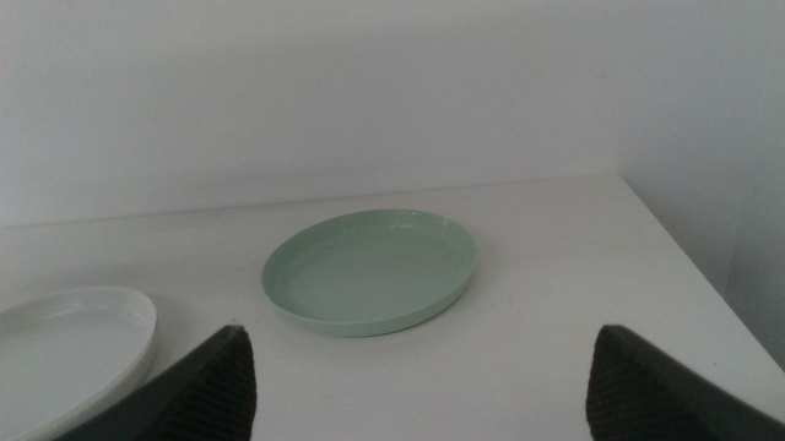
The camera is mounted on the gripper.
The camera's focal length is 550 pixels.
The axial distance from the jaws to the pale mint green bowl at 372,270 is 34.3 cm.
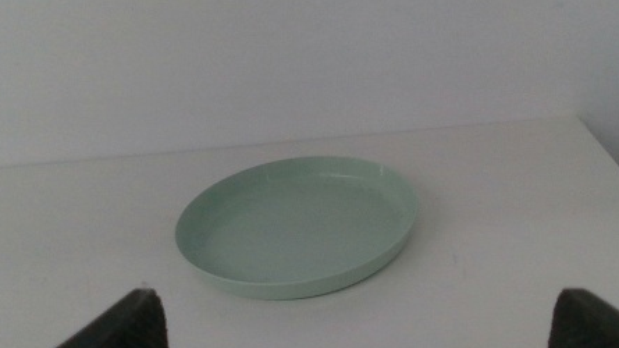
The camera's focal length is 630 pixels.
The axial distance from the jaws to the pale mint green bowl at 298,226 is 34.3 cm.
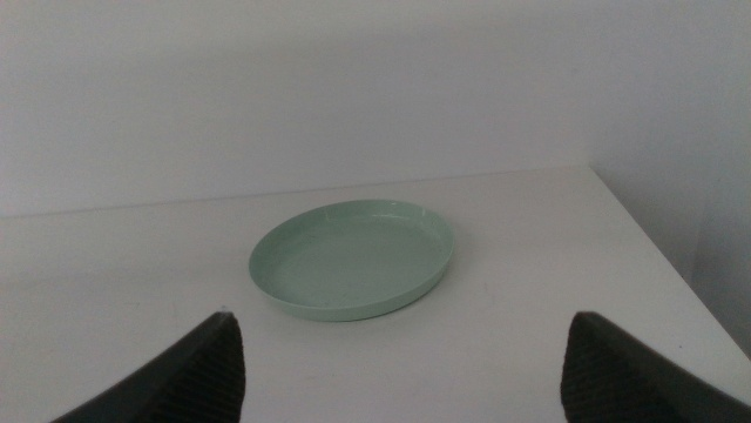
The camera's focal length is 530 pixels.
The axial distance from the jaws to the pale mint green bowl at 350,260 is 34.1 cm.
